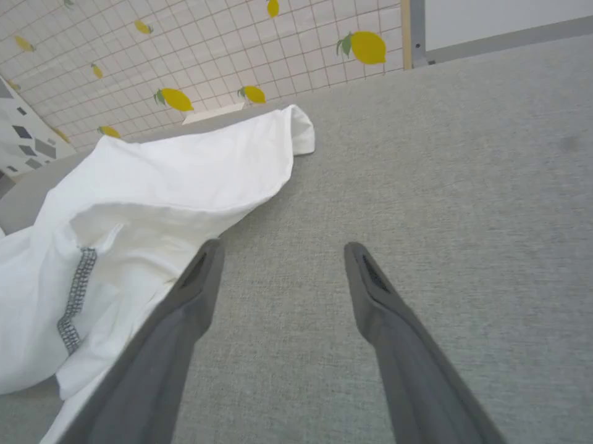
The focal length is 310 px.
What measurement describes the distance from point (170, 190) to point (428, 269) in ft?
0.691

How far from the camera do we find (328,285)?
17.9 centimetres

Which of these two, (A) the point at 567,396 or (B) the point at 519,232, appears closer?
(A) the point at 567,396

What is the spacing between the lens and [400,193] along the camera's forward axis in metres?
0.212

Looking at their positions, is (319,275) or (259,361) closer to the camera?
(259,361)

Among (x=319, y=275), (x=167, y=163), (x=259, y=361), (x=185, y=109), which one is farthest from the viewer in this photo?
(x=185, y=109)

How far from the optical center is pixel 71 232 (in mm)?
187

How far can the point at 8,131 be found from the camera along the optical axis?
1115 mm

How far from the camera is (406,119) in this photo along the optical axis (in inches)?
10.53

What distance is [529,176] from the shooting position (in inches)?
7.57

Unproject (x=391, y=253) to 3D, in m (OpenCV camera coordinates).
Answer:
(0.056, 0.019, 0.184)

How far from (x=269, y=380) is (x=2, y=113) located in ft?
4.984

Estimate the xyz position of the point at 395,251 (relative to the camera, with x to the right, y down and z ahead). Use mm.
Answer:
(58, 18, 184)

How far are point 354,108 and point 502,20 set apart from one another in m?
0.834

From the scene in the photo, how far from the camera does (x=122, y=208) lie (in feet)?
0.645

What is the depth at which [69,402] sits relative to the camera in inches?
6.95

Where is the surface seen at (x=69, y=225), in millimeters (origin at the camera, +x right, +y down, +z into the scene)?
(-149, 2, 185)

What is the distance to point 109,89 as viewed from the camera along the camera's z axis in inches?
36.62

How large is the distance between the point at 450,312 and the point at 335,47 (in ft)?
2.587

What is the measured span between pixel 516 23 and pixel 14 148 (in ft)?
6.143

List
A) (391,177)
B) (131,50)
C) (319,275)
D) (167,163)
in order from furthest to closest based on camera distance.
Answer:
1. (131,50)
2. (167,163)
3. (391,177)
4. (319,275)

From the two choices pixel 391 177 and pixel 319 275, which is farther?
pixel 391 177
